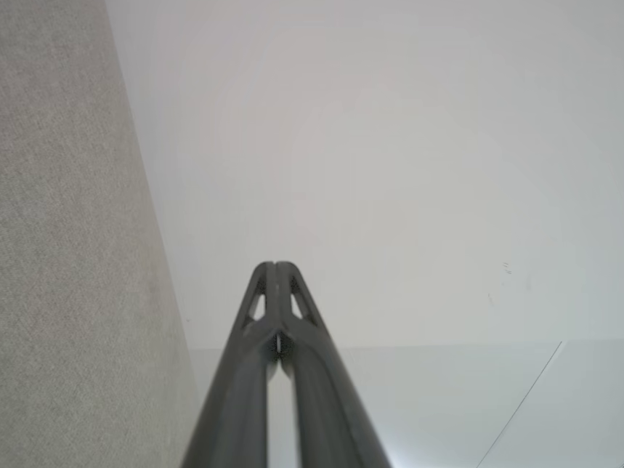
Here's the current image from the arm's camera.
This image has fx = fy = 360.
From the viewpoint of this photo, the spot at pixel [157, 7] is 428 millimetres away.
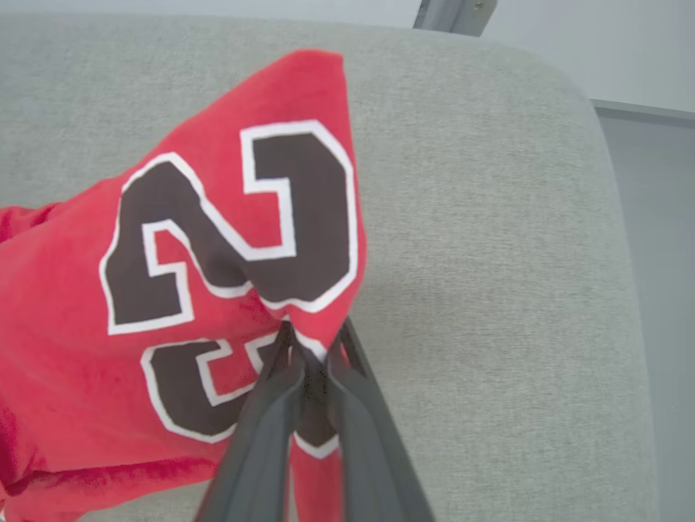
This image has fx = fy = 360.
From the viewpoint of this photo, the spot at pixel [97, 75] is 239 millimetres away.
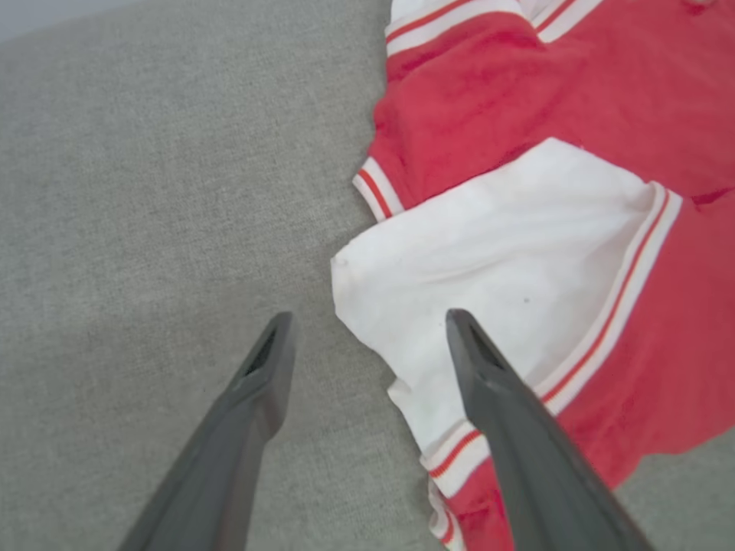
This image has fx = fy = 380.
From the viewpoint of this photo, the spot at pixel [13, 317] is 203 millimetres away.
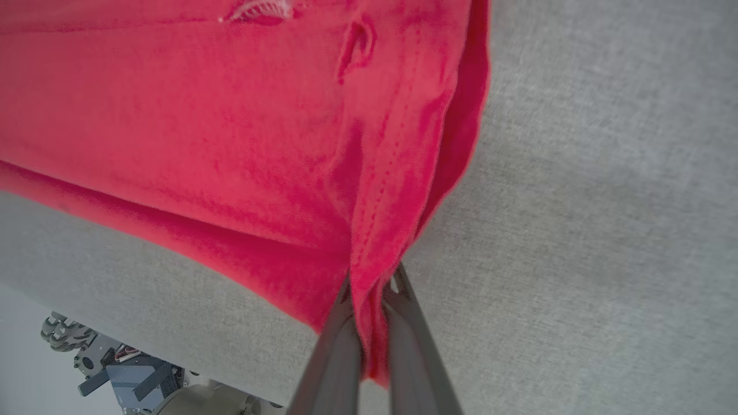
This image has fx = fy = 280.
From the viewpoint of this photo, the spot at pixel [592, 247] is 107 millimetres away.
